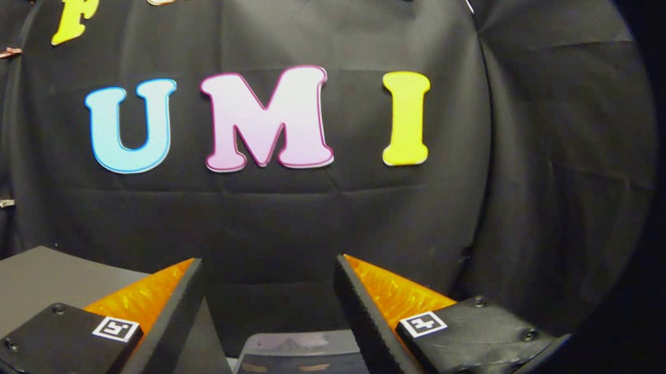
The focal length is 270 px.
### Tell me the distance from the viewpoint to the spot at (90, 149).
A. 86cm
B. 60cm
B

### Distance of the spot at (342, 63) from the lens?
A. 17cm
B. 35cm
C. 71cm
C

### How far back from the lens is the spot at (225, 86)?
A. 67cm
B. 21cm
C. 12cm
D. 38cm
A

### The spot at (365, 193) is how far from the spot at (90, 149)?
A. 89cm
B. 20cm
C. 43cm
A

### How far is the spot at (375, 95) from me, looking through this camera?
A. 75cm
B. 37cm
C. 19cm
A

